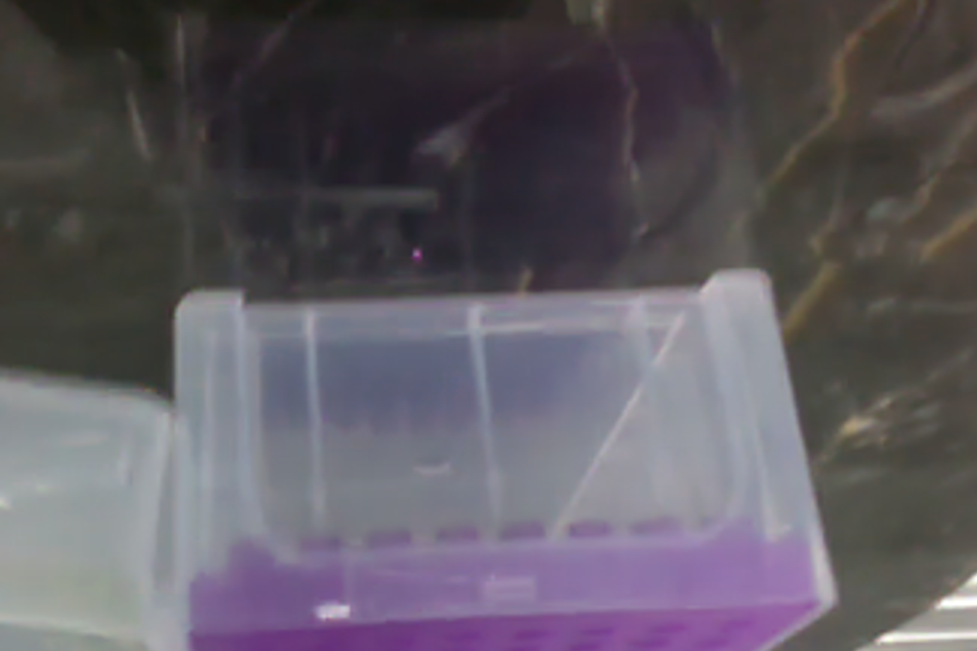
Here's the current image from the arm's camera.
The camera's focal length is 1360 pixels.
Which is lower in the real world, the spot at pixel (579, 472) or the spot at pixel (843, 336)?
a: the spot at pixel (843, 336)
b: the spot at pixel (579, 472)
a
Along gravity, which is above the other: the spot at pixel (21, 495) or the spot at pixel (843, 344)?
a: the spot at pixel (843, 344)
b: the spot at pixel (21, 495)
b
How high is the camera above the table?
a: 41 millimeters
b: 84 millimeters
b
